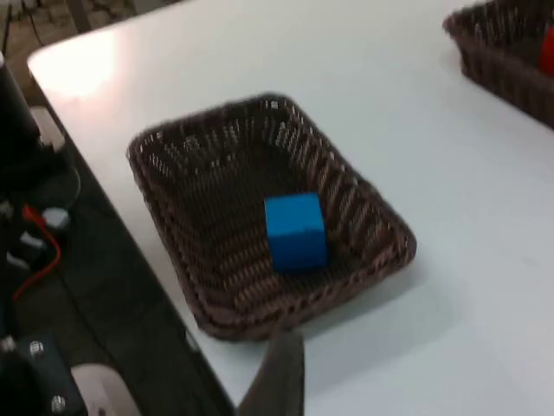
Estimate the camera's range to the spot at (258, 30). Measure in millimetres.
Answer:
Measured from the camera, the spot at (258, 30) is 851 millimetres away.
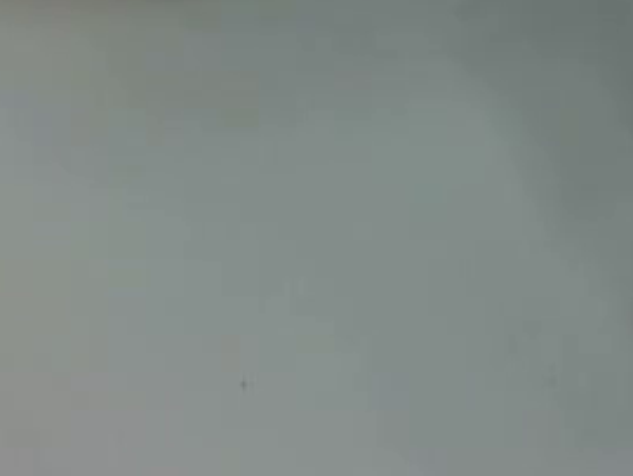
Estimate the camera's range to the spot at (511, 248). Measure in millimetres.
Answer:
Measured from the camera, the spot at (511, 248) is 450 millimetres away.
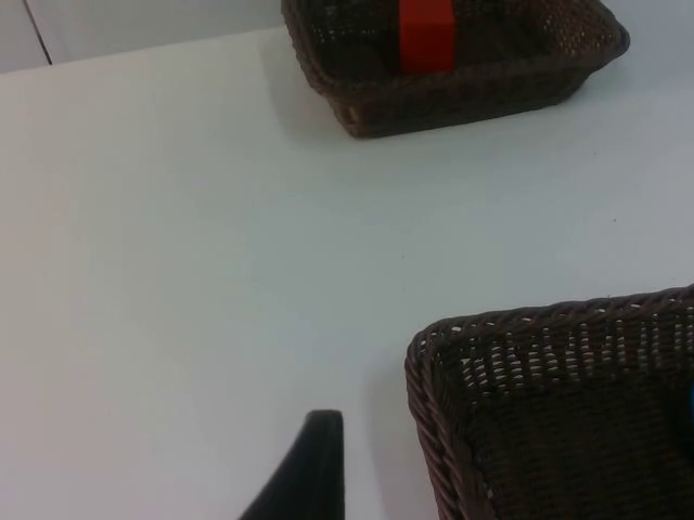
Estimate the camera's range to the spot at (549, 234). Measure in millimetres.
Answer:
Measured from the camera, the spot at (549, 234) is 538 millimetres away.
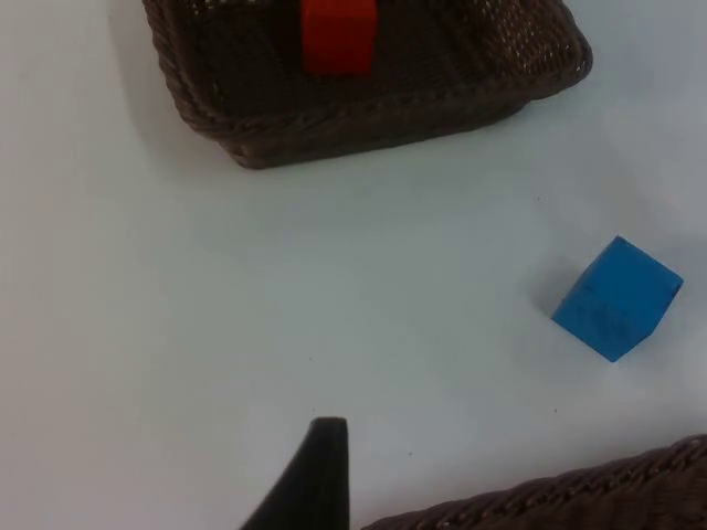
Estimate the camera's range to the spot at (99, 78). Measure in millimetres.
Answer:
Measured from the camera, the spot at (99, 78) is 502 millimetres away.
